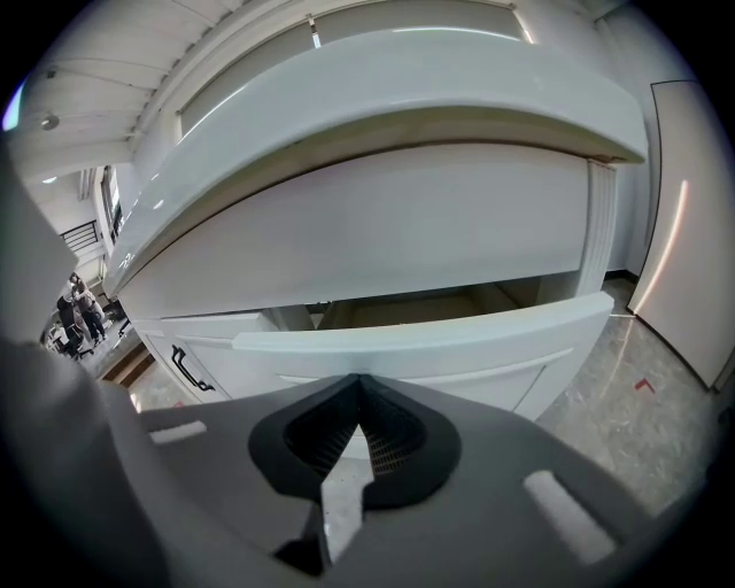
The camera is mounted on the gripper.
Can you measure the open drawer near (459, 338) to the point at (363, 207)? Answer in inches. roughly 3.9 inches
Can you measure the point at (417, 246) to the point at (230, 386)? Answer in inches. roughly 16.1 inches
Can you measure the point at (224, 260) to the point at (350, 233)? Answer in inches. roughly 4.6 inches
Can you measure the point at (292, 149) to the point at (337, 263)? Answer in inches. roughly 2.9 inches
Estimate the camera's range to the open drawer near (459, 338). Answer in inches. roughly 3.9 inches
